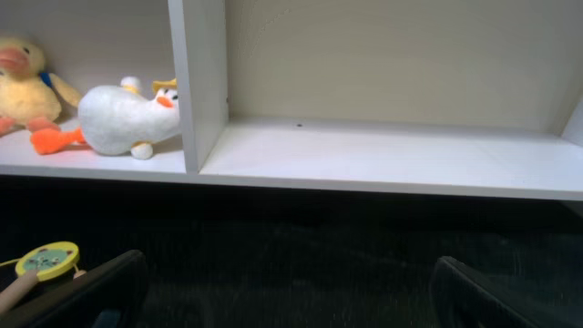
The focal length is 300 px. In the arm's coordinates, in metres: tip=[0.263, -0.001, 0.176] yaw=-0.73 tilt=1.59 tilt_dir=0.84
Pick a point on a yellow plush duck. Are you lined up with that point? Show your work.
Yellow plush duck: at (22, 87)
Where the gripper would land if it went straight down: below the image
Gap right in the image: about -0.327 m
Gap up in the image: about 0.283 m
Image right, in the arm's axes = (cos(yaw), sin(yaw)) = (cos(-0.73), sin(-0.73)) = (0.745, -0.667)
Image up, in the arm's axes = (-sin(yaw), cos(yaw)) = (0.667, 0.745)
Move = gap right * image right + gap up * image up = -0.327 * (0.745, -0.667) + 0.283 * (0.667, 0.745) = (-0.055, 0.429) m
Goal = tip + move = (0.263, -0.001) + (-0.055, 0.429) = (0.208, 0.428) m
Distance to move = sqrt((-0.055)^2 + 0.429^2) = 0.433 m
Lined up (within 0.02 m)? 0.433 >= 0.02, so no
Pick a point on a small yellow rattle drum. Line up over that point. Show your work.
Small yellow rattle drum: at (41, 264)
Where the gripper would land if it went straight down: below the image
Gap right in the image: about -0.235 m
Gap up in the image: about 0.131 m
Image right, in the arm's axes = (cos(yaw), sin(yaw)) = (cos(-0.73), sin(-0.73)) = (0.745, -0.667)
Image up, in the arm's axes = (-sin(yaw), cos(yaw)) = (0.667, 0.745)
Move = gap right * image right + gap up * image up = -0.235 * (0.745, -0.667) + 0.131 * (0.667, 0.745) = (-0.088, 0.254) m
Goal = tip + move = (0.263, -0.001) + (-0.088, 0.254) = (0.175, 0.253) m
Distance to move = sqrt((-0.088)^2 + 0.254^2) = 0.269 m
Lined up already (within 0.02 m)? 0.269 >= 0.02, so no
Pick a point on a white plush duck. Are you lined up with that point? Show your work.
White plush duck: at (127, 118)
Where the gripper would land if it went straight down: below the image
Gap right in the image: about -0.167 m
Gap up in the image: about 0.212 m
Image right, in the arm's axes = (cos(yaw), sin(yaw)) = (cos(-0.73), sin(-0.73)) = (0.745, -0.667)
Image up, in the arm's axes = (-sin(yaw), cos(yaw)) = (0.667, 0.745)
Move = gap right * image right + gap up * image up = -0.167 * (0.745, -0.667) + 0.212 * (0.667, 0.745) = (0.017, 0.269) m
Goal = tip + move = (0.263, -0.001) + (0.017, 0.269) = (0.280, 0.268) m
Distance to move = sqrt(0.017^2 + 0.269^2) = 0.270 m
Lined up (within 0.02 m)? 0.270 >= 0.02, so no
